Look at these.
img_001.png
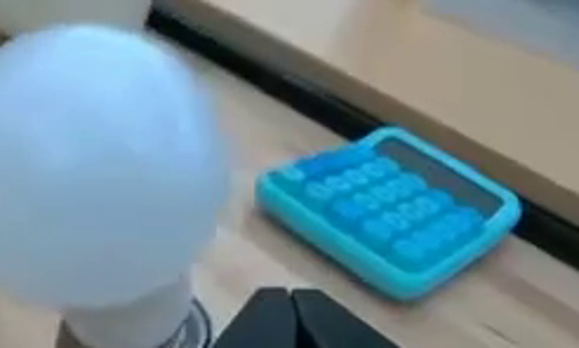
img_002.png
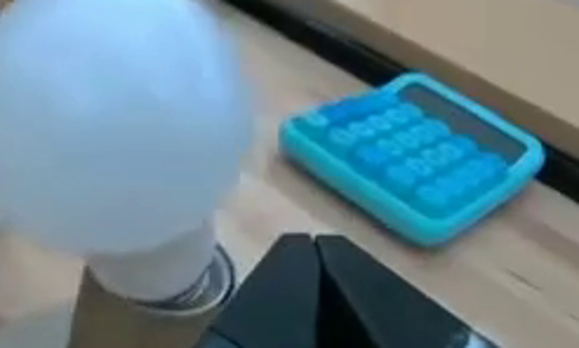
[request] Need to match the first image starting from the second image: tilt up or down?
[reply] up
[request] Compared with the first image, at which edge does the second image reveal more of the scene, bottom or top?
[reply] bottom
